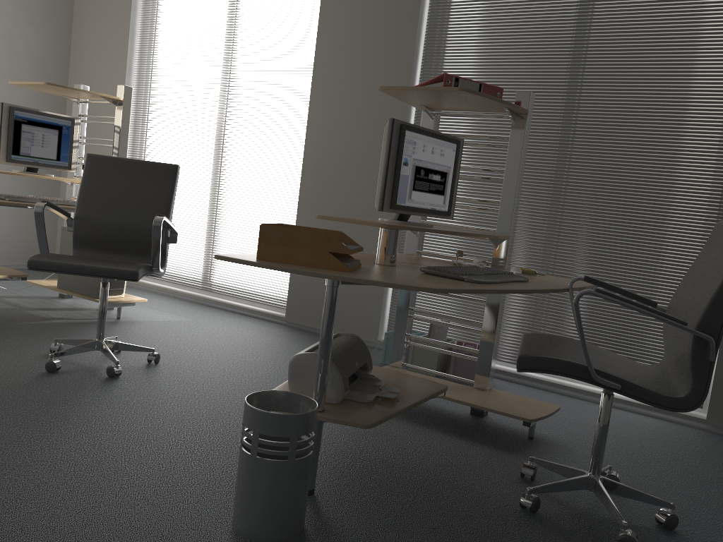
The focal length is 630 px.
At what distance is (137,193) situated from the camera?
10.9 ft

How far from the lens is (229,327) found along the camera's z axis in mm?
4375

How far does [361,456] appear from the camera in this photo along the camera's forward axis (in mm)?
2385

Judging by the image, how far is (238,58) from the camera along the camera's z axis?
194 inches

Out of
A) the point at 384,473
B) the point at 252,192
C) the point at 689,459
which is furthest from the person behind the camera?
the point at 252,192

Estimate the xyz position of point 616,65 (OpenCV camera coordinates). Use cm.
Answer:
(145, -117, 356)

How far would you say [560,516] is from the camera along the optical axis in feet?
6.86

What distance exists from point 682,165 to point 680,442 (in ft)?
4.81

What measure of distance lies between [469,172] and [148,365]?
88.8 inches

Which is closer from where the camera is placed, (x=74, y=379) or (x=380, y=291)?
(x=74, y=379)

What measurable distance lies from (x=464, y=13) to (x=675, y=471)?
115 inches

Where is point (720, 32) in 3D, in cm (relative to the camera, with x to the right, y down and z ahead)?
(189, -126, 330)

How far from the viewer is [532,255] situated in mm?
3823

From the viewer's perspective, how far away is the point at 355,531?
1.83 metres

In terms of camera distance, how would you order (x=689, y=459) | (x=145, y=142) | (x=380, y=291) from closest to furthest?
(x=689, y=459) < (x=380, y=291) < (x=145, y=142)

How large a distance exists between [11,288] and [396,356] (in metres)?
3.25

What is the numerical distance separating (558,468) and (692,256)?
1.74 m

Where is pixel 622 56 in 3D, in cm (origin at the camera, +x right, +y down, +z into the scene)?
(147, -122, 354)

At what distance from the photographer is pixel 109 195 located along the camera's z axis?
3287mm

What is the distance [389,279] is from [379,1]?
117 inches

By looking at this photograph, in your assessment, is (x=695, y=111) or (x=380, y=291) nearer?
(x=695, y=111)

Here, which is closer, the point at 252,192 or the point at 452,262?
the point at 452,262

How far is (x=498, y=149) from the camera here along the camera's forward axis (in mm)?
3910
